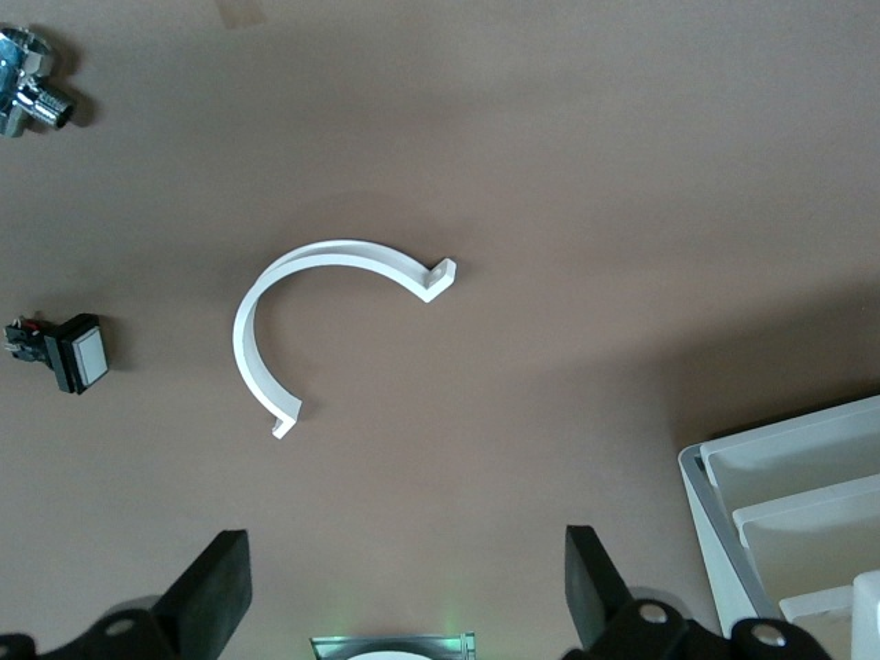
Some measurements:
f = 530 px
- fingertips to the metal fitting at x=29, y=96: 31.6 cm
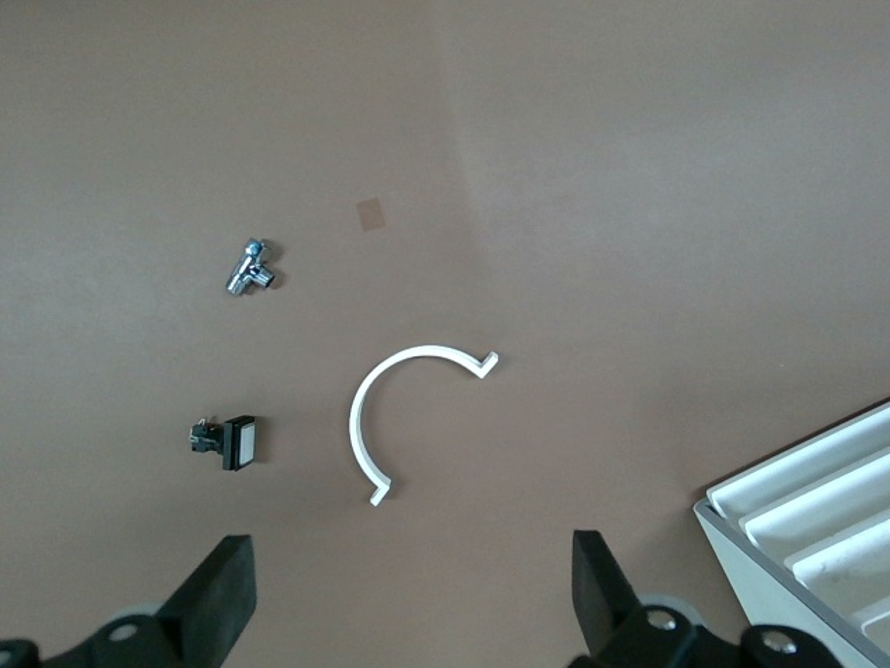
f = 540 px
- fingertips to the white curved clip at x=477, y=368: 37.8 cm
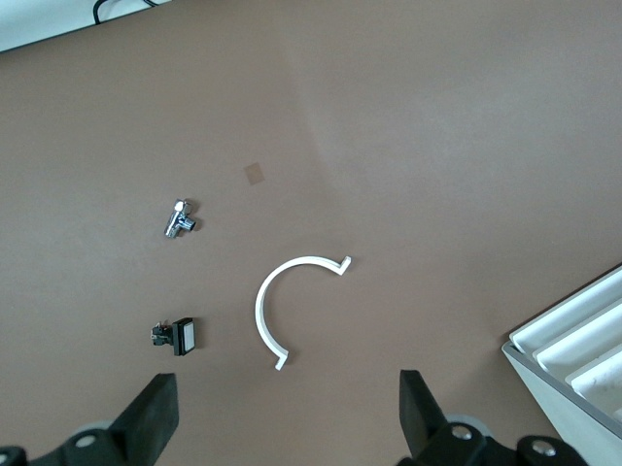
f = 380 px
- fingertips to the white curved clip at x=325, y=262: 39.0 cm
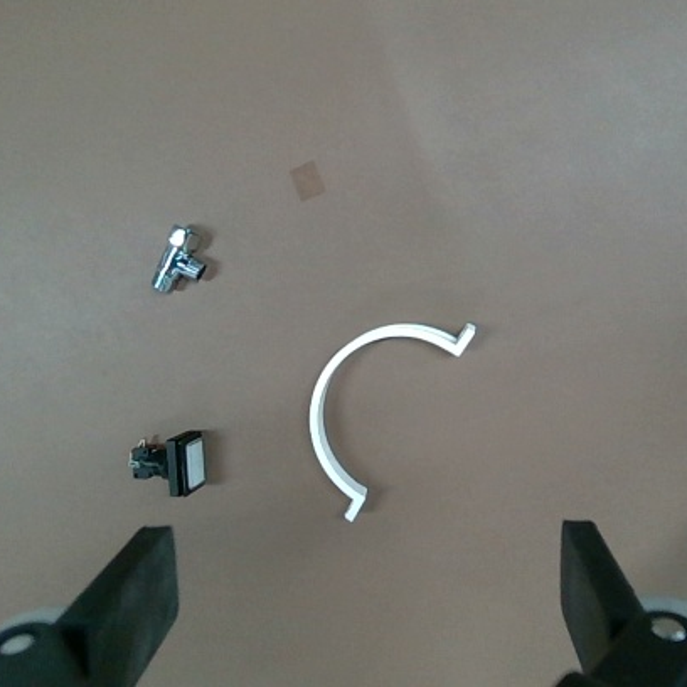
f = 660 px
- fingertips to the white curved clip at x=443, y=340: 38.9 cm
